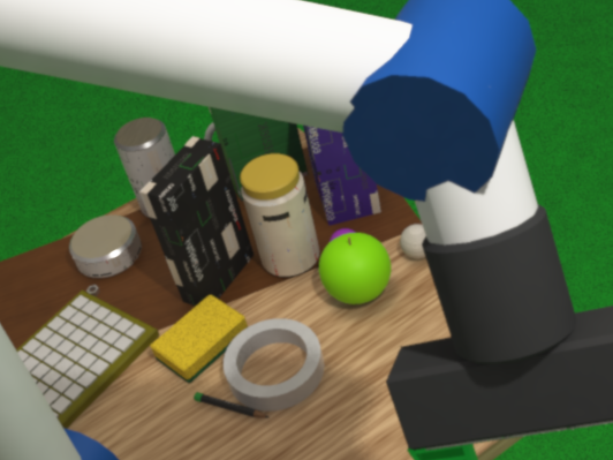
distance from camera to the spot at pixel column 366, row 291? No need to be exact. Write numbers in words.

ninety-seven centimetres

Which is closer to the camera if you compare the pencil at column 228, row 406 and the can at column 105, row 246?

the pencil

Need depth of the spot at pixel column 48, row 292 from the camera. No need to be exact. Write numbers in words.

one hundred eleven centimetres

Out of the ball at column 413, row 241 and the spot at pixel column 93, row 65, which is closer in?

the spot at pixel column 93, row 65

I want the depth gap: how far behind the spot at pixel column 73, row 352 is the spot at pixel column 557, row 62? No need to be exact. Write numbers in words.

one hundred sixty-nine centimetres

What distance is there between the ball at column 413, row 241 and the pencil at column 228, row 406? No need to be exact. Write numbers in words.

twenty-eight centimetres

Between the can at column 105, row 246 and the box at column 198, row 220, how far is it? No need to be exact. Write numbers in words.

eighteen centimetres

